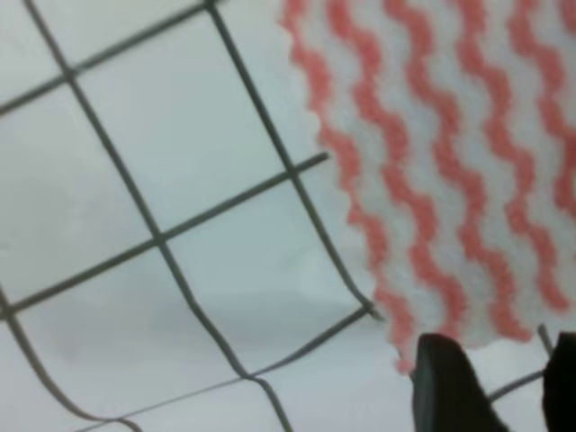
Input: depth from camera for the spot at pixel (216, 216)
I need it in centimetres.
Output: Depth: 17.5 cm.
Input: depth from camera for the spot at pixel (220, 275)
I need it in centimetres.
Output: Depth: 18.1 cm.
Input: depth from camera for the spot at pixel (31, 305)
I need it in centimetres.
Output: Depth: 18.0 cm.
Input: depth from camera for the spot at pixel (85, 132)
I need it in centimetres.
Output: Depth: 16.6 cm.
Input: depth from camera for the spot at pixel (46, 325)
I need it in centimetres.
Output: Depth: 18.2 cm.
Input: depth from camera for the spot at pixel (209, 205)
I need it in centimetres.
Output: Depth: 17.4 cm.
